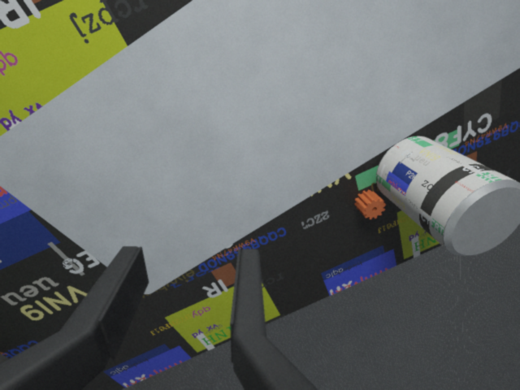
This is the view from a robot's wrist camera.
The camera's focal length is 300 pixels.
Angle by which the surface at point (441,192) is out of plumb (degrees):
0
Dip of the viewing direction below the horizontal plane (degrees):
58
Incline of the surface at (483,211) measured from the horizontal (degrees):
0
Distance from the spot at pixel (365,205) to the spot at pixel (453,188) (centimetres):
10
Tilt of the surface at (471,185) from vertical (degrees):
0
